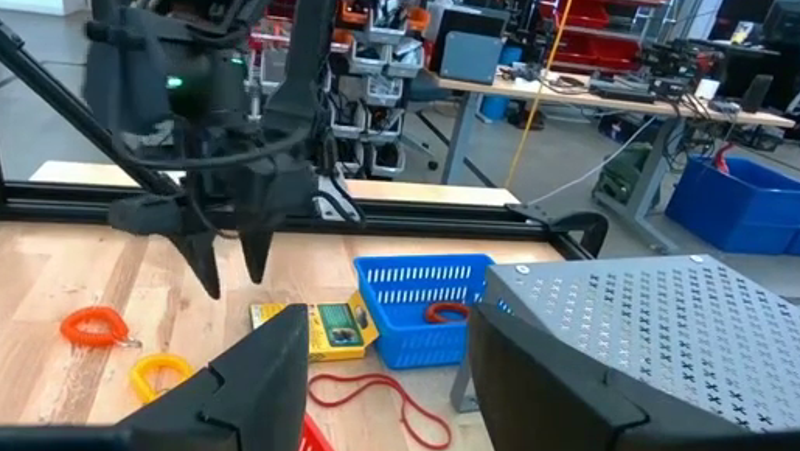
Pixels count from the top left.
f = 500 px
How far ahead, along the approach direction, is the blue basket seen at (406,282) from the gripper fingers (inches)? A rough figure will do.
15
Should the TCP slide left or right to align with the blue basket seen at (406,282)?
right
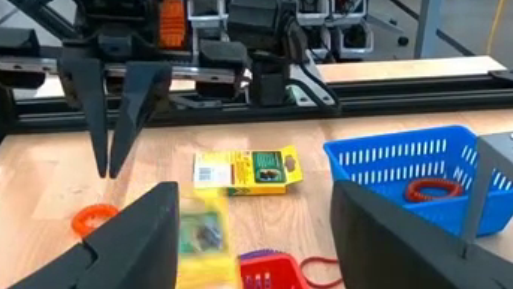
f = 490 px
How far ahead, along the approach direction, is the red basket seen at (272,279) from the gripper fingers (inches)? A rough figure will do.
7
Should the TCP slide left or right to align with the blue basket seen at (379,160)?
right
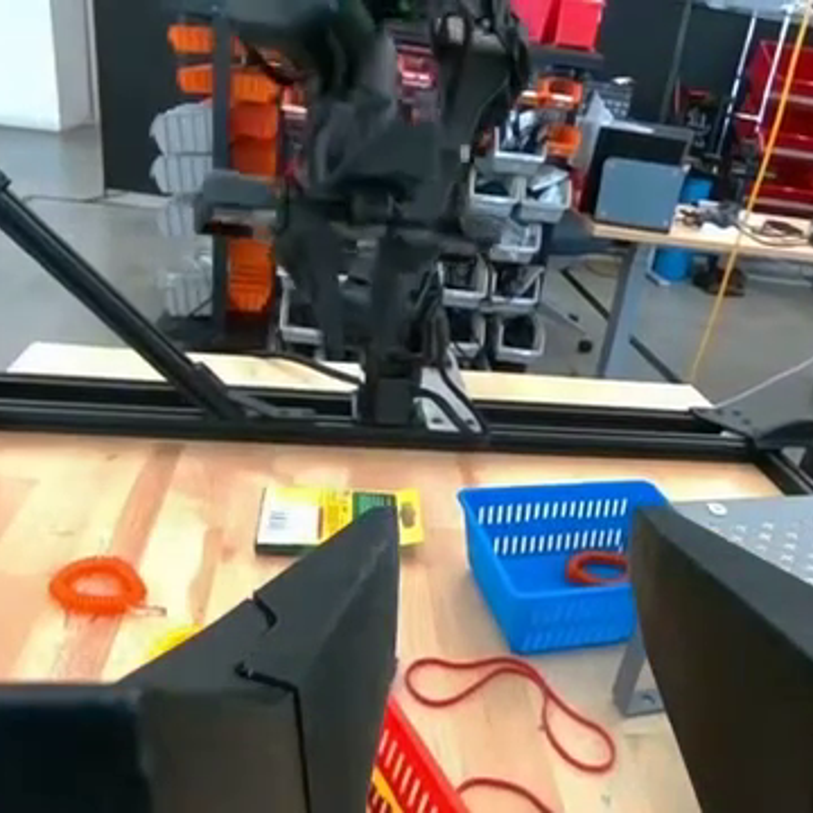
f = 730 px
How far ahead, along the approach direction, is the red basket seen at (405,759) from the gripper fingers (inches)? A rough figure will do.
6
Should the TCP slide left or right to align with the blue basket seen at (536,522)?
right
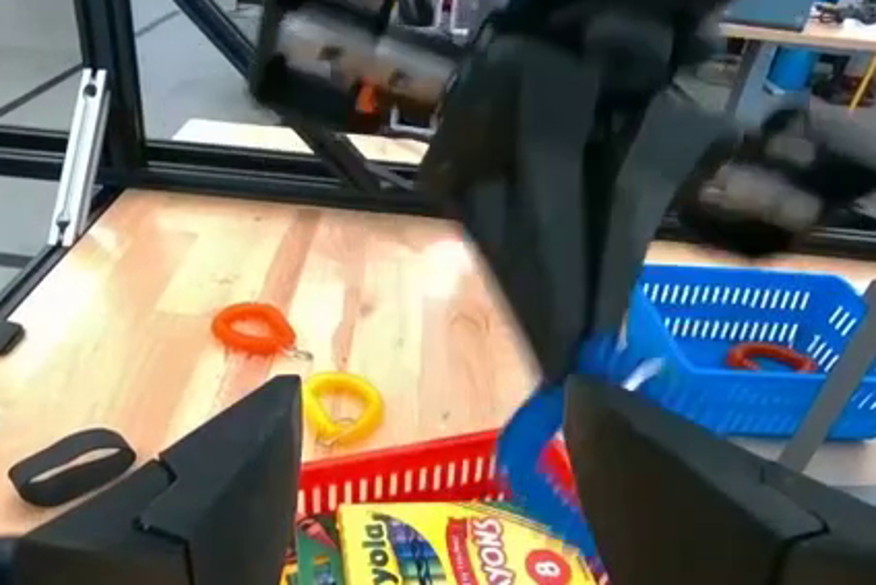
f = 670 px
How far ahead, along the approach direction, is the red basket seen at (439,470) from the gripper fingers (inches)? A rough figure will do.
6
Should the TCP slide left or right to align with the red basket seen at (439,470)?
right
